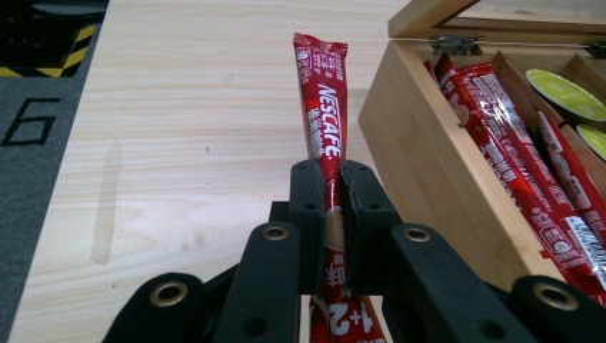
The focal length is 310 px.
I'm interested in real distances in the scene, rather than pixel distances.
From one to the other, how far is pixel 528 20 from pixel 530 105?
6.0 cm

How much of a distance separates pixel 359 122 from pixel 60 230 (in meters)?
0.216

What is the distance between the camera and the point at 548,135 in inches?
6.43

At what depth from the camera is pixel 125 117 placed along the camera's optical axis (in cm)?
22.7

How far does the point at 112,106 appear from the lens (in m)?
0.232

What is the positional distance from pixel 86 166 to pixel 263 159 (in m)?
0.115

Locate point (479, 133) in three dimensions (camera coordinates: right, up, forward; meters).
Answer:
(0.099, 0.021, 0.171)

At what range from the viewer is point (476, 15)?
7.55 inches

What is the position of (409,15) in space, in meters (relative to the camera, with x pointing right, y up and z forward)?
(0.064, 0.092, 0.182)

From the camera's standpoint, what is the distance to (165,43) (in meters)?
0.286

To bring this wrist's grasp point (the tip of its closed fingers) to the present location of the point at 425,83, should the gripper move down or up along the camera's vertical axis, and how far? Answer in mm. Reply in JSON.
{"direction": "up", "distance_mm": 57}

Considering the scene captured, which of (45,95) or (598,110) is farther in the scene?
(45,95)

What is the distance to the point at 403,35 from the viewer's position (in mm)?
199

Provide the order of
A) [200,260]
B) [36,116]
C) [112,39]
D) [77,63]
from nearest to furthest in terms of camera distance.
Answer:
[200,260] < [112,39] < [36,116] < [77,63]

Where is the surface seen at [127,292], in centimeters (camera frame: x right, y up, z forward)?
(-9.0, -6.3, 15.9)

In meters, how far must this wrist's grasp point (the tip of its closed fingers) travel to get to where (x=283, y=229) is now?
0.047

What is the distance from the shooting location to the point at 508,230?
12.5 centimetres

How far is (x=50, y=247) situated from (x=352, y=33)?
0.331 meters

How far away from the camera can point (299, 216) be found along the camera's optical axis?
0.072 meters

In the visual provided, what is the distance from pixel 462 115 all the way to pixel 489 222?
0.242 feet

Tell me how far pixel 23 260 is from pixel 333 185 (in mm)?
845

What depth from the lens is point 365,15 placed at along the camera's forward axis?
1.247 ft

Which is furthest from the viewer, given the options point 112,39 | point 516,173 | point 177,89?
point 112,39

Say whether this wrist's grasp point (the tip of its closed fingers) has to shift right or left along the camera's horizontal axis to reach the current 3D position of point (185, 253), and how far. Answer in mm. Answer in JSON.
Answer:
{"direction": "left", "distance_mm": 77}

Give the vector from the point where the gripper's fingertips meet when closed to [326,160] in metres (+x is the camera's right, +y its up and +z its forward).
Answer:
(-0.003, 0.010, -0.016)

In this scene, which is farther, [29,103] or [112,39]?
[29,103]

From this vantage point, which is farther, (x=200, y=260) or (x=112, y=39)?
(x=112, y=39)
